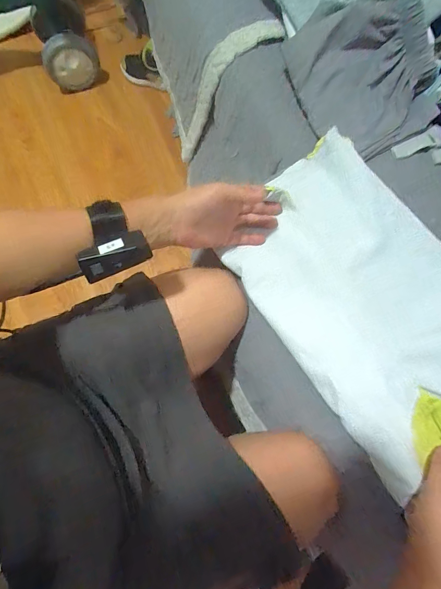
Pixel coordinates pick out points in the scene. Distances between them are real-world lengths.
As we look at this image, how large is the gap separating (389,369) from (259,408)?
0.620 feet

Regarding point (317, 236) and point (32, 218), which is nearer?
point (32, 218)

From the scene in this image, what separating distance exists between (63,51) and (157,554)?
120.6cm

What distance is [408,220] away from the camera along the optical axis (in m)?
0.457

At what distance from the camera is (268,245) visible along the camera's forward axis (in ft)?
1.526

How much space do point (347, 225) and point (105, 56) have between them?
1.133 metres

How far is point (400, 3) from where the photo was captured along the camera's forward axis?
1.499 feet

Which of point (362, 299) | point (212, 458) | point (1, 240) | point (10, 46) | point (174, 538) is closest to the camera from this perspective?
point (1, 240)

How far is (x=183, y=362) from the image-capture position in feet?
1.424

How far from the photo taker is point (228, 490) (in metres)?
0.381

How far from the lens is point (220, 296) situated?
451 millimetres

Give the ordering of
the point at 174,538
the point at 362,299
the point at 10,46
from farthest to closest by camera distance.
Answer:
the point at 10,46 → the point at 362,299 → the point at 174,538

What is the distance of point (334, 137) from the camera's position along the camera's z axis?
0.482 m

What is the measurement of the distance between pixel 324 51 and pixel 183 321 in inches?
17.34

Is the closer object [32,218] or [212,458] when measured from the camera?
[32,218]

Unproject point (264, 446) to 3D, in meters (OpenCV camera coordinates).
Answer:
(0.054, 0.189, 0.428)

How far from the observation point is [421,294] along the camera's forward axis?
0.439 m

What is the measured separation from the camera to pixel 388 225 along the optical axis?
1.495 feet

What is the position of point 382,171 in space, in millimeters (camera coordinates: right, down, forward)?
(235, -179, 494)

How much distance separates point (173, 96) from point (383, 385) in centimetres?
81.8

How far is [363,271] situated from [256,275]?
0.140 m

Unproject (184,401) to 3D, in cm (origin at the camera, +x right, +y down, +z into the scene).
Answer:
(-4.4, 13.3, 42.5)

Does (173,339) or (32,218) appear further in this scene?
(173,339)
